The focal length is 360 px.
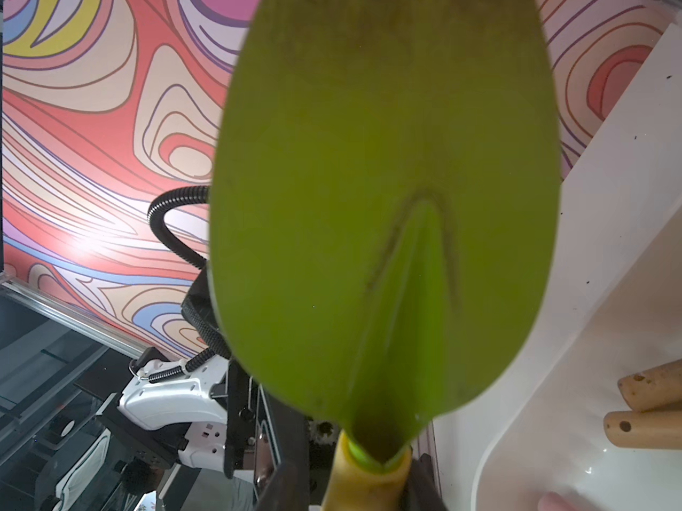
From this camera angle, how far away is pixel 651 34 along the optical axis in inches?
19.53

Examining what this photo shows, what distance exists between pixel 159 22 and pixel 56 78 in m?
0.203

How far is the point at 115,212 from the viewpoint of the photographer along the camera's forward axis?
69.1 centimetres

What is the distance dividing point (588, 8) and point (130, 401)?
733 mm

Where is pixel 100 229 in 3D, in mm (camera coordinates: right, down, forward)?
(-463, -45, 706)

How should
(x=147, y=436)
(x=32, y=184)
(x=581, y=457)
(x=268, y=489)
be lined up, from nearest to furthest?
(x=268, y=489), (x=581, y=457), (x=147, y=436), (x=32, y=184)

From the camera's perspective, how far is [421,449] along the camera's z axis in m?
0.560

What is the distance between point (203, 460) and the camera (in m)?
0.439

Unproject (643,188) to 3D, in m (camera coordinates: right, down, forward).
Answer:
(0.323, -0.067, 0.378)

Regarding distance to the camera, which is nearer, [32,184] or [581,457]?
[581,457]

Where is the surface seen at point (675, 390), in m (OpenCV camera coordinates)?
(0.219, 0.082, 0.225)

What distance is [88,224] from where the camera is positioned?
2.312 ft

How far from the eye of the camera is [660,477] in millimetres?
233

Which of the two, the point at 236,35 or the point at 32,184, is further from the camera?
the point at 32,184

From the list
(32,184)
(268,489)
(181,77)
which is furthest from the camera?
(32,184)

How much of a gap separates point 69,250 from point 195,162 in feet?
1.091

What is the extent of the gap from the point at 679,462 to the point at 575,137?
0.456m

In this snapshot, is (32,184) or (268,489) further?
(32,184)

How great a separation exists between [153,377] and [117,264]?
0.441m

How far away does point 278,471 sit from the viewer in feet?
0.281

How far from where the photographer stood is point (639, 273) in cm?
26.0

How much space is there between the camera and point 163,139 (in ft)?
2.080

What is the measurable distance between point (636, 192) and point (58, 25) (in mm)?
832
